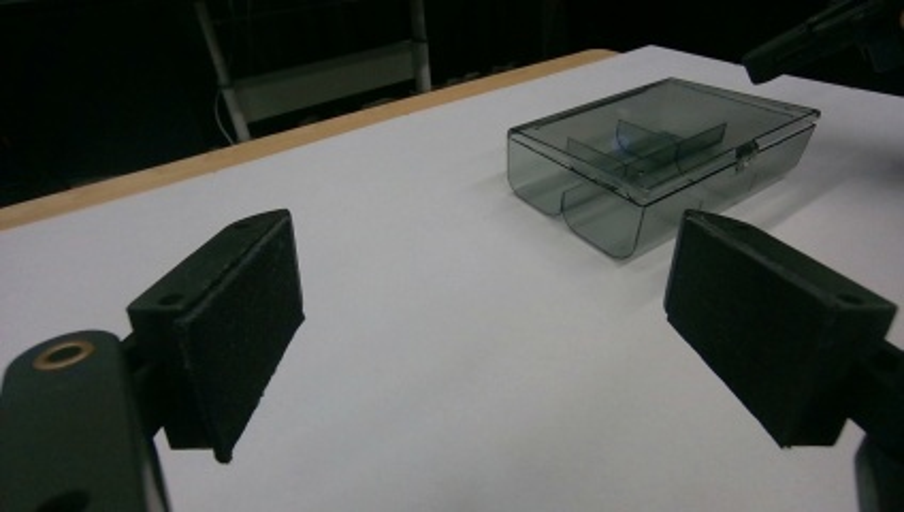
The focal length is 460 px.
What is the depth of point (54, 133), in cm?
149.9
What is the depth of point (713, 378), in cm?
21.5
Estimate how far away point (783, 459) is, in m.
0.18
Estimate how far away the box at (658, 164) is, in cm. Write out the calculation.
True size ≈ 20.9 cm
Edges: (534, 204), (818, 113)
Size in pixels = sqrt((818 - 534)^2 + (204 - 113)^2) = 298 px
Depth = focal length * true size / size in pixels = 460 * 20.9 / 298 = 32.3 cm
